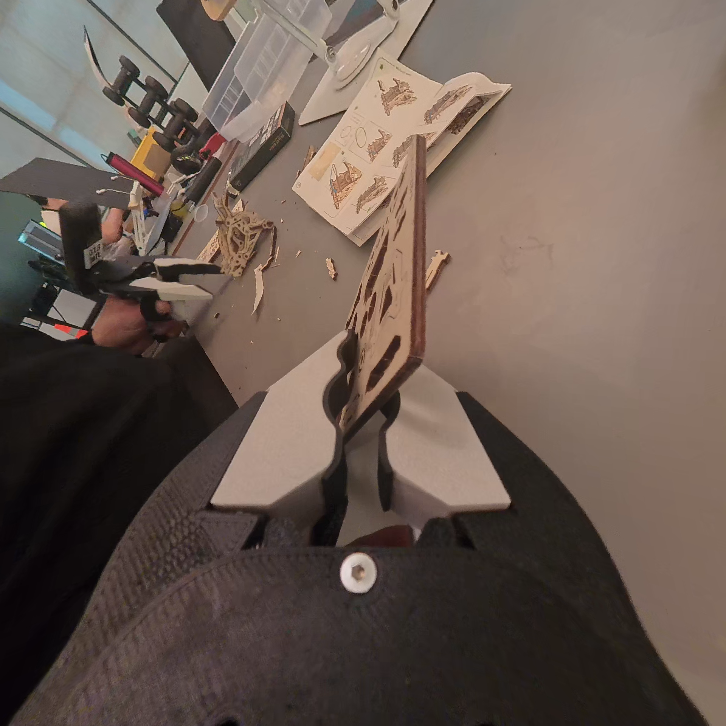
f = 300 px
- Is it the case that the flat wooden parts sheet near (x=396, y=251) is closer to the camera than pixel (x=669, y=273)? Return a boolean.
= true
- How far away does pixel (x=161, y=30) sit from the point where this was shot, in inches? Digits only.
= 146.9
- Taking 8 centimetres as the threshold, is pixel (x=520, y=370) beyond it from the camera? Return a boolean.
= true
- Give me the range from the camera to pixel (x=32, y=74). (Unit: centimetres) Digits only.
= 333.3
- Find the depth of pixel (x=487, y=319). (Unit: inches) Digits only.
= 7.0
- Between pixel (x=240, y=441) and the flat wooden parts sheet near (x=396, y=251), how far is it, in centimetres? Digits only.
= 7.0
